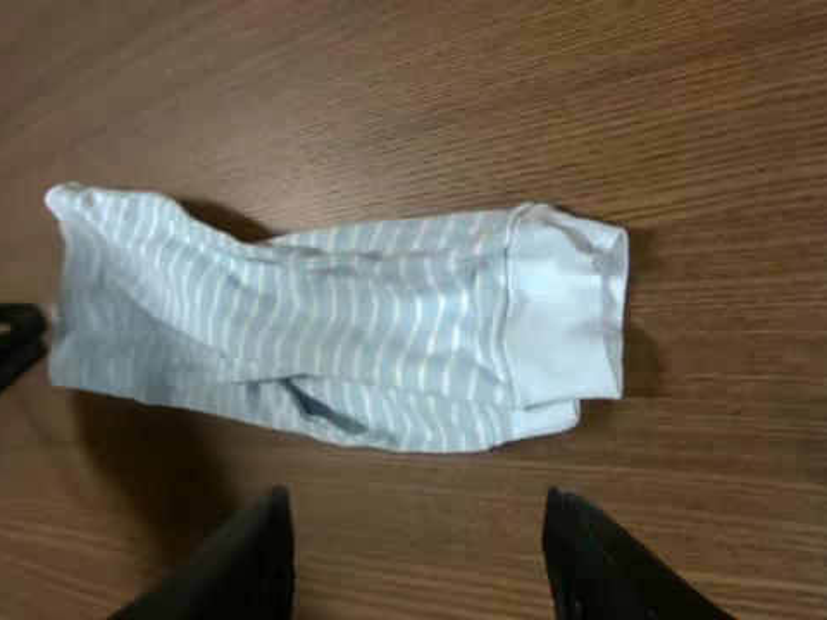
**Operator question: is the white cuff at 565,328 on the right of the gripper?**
Yes.

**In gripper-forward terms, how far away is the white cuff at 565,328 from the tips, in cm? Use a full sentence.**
The axial distance from the jaws to the white cuff at 565,328 is 10 centimetres.

